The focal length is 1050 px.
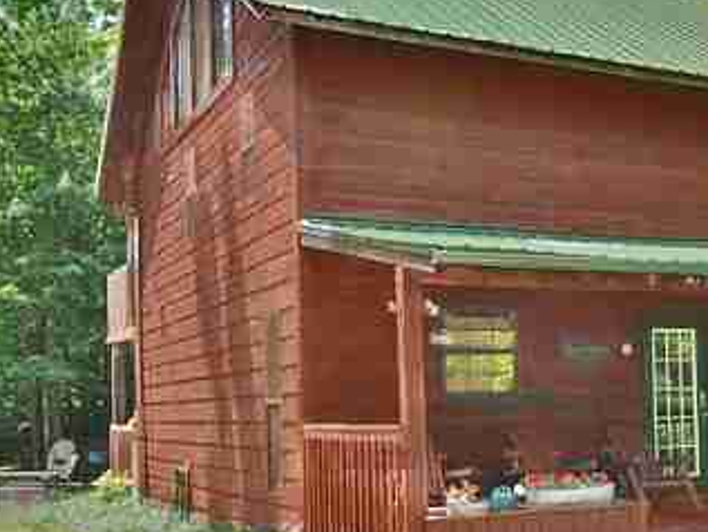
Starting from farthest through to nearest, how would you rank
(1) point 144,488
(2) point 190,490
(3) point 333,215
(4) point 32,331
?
(4) point 32,331 → (1) point 144,488 → (2) point 190,490 → (3) point 333,215

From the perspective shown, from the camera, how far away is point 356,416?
10778 mm

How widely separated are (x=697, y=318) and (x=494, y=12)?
4.46 m

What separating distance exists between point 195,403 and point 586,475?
23.2 feet

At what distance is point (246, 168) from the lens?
12800 mm

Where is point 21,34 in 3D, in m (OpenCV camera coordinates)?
(-8.13, -5.71, 29.18)

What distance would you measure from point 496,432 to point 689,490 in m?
2.33

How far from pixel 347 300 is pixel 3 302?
18.0m

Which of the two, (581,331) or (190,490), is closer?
(581,331)

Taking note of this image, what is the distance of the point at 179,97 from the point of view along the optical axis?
16311 mm

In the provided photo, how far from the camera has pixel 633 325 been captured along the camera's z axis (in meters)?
12.4

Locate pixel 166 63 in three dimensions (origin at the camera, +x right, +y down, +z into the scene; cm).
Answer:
(-277, -305, 1732)

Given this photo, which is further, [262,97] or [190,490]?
[190,490]

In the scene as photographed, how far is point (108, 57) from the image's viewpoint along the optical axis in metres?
31.6

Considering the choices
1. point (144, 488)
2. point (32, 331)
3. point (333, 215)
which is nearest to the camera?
point (333, 215)

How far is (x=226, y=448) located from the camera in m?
13.8

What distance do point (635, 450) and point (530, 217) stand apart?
10.1ft

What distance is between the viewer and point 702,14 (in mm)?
15417

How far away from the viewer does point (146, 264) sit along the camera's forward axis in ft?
61.4

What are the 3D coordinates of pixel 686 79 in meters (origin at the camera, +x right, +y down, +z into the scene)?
(3.87, -2.19, 11.99)

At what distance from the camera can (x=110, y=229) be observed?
95.5ft

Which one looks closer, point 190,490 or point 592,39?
point 592,39

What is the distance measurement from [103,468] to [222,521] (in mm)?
14224
